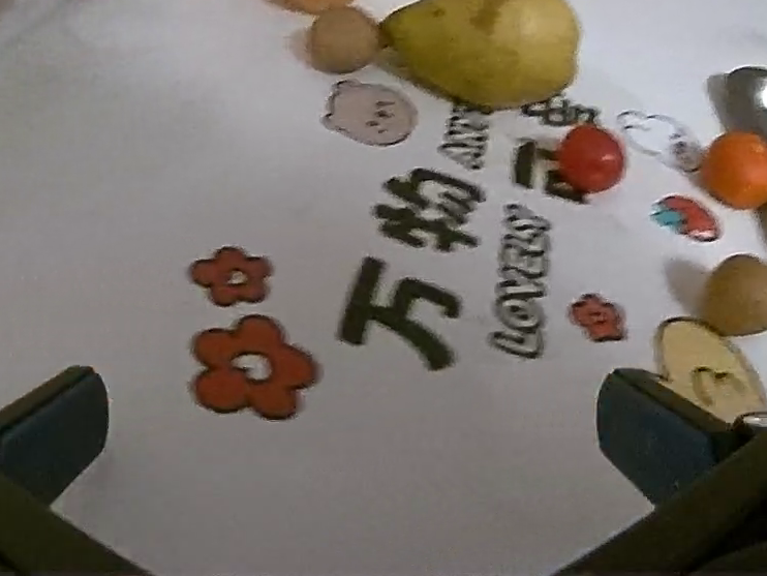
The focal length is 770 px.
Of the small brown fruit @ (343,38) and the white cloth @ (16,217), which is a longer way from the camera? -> small brown fruit
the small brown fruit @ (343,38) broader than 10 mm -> Yes
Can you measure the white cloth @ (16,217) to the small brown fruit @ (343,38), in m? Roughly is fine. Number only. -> 0.14
